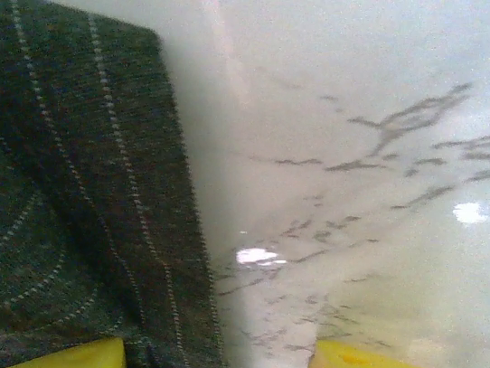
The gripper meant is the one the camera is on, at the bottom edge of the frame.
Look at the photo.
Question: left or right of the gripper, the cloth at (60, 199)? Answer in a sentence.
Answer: The cloth at (60, 199) lies to the gripper's left.

